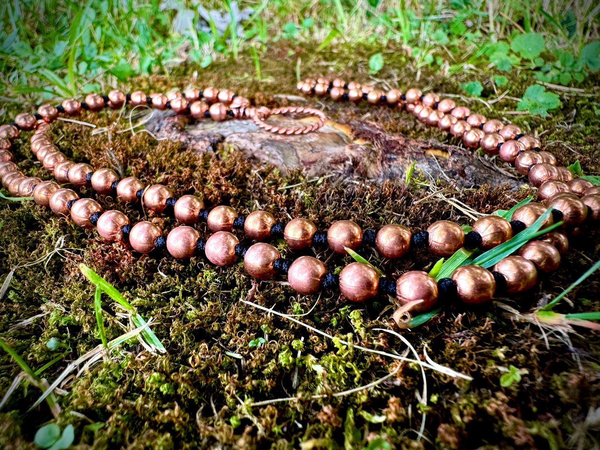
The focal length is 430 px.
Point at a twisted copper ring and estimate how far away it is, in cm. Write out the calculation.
Position in the image: (290, 110)
Edge pixels: (252, 118), (326, 121)
Size in the image = sqrt((326 - 252)^2 + (121 - 118)^2) = 74 px
Physical size: about 2.6 cm
Distance from the camera = focal length * physical size / size in the image = 430 * 2.6 / 74 = 15.1 cm
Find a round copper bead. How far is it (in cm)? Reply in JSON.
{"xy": [517, 273], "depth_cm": 9.5}
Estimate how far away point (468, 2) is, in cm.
20.0
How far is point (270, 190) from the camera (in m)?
0.128
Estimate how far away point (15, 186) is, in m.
0.132
